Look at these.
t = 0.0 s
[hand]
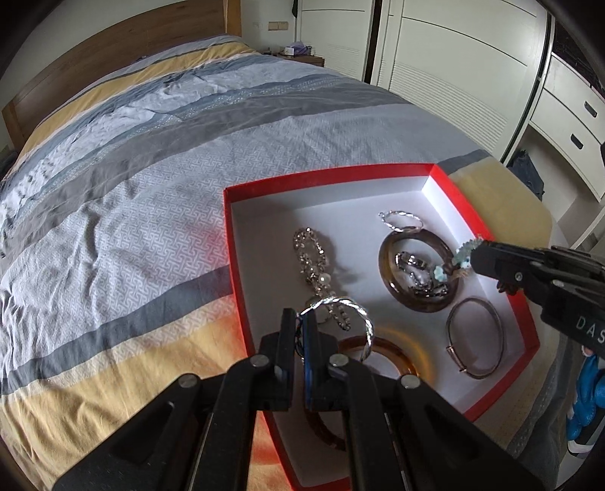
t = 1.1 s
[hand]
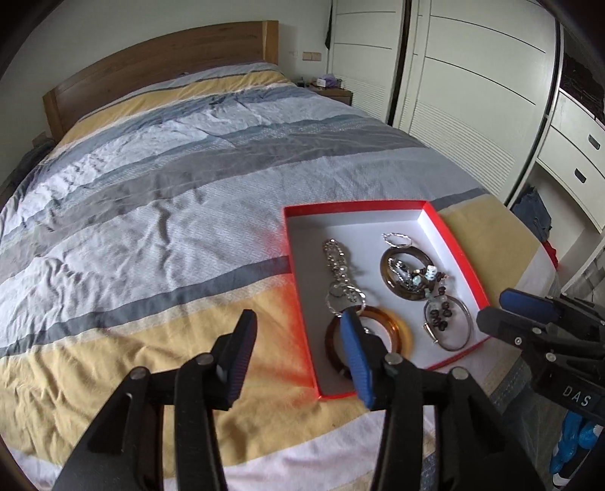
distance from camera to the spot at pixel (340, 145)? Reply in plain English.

I'd estimate 45.5 centimeters.

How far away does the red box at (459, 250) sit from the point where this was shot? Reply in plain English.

23.6 centimeters, roughly.

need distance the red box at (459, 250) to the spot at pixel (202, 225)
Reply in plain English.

33.3 centimeters or so.

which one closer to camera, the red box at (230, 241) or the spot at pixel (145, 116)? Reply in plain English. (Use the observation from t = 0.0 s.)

the red box at (230, 241)

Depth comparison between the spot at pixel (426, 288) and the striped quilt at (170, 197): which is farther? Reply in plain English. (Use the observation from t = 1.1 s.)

The striped quilt at (170, 197), it's more distant.

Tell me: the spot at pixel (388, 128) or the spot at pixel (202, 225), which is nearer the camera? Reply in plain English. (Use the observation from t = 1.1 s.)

Closer: the spot at pixel (202, 225)

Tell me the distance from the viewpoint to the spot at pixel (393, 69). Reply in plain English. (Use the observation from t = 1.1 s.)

102.9 centimeters or so.

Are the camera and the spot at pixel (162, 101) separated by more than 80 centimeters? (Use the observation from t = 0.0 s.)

No

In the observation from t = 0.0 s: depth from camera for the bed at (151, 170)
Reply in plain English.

Depth: 23.2 centimeters.

